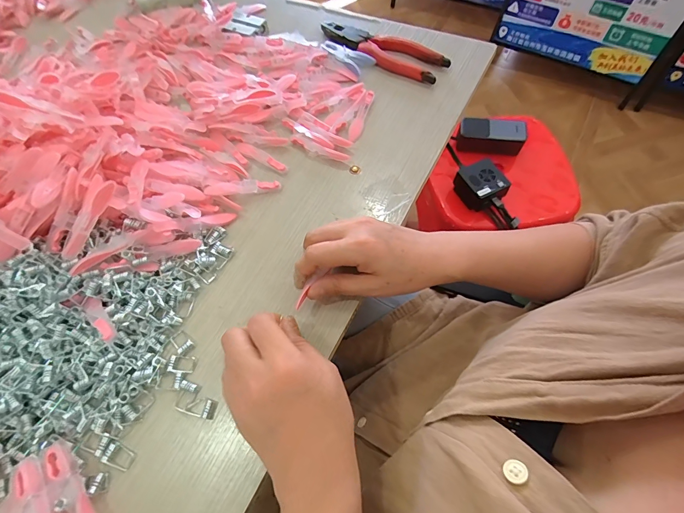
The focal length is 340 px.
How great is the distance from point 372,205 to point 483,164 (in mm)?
385

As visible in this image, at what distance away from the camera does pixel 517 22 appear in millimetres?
1373

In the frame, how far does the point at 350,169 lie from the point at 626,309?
0.882 feet

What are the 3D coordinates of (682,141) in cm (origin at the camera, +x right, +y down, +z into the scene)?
(125.5, -42.3, 125.8)

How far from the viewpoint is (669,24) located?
3.851ft

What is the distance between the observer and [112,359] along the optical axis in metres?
0.288

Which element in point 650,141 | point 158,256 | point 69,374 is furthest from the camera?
point 650,141

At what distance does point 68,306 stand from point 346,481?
0.911ft

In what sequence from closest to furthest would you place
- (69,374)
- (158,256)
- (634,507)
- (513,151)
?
(634,507)
(69,374)
(158,256)
(513,151)

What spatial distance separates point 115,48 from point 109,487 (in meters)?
0.563

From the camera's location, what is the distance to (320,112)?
1.355 ft

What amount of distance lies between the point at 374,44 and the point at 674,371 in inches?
17.72

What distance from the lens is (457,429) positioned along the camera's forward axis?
0.205m

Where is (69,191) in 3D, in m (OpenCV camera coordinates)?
(-0.249, -0.060, 0.312)

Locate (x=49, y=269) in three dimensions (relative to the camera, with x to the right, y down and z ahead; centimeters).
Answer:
(-26.1, 1.1, 30.4)

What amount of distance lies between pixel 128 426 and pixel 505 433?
280 millimetres

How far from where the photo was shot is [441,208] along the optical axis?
2.221 ft

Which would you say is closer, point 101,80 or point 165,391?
point 165,391

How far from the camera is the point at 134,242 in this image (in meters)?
0.323

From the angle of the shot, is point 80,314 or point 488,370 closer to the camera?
point 488,370

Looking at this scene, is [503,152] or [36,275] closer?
[36,275]

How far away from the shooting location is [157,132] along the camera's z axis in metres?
0.388

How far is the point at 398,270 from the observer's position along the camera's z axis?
0.276 meters
